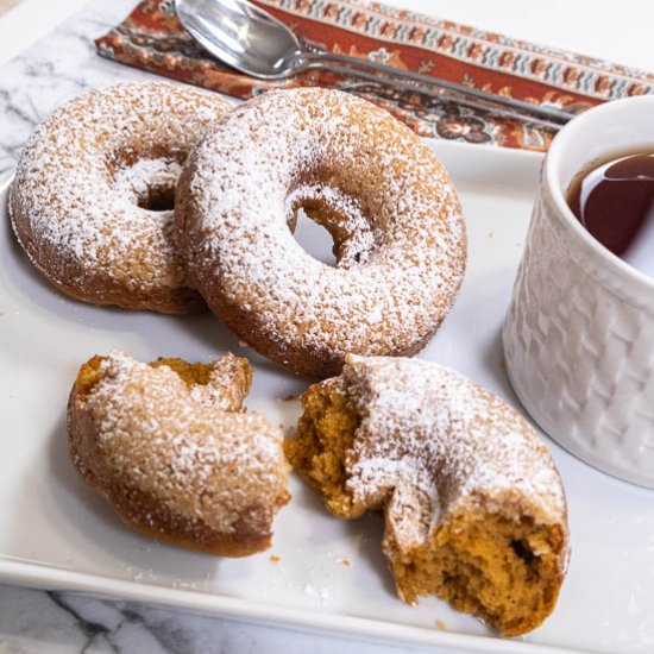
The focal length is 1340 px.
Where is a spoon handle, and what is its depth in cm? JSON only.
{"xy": [433, 88], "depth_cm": 47.8}
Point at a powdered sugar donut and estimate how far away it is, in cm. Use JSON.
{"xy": [341, 197], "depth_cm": 37.8}
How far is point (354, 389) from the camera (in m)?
0.335
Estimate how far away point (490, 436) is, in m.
0.320
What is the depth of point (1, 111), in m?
0.463
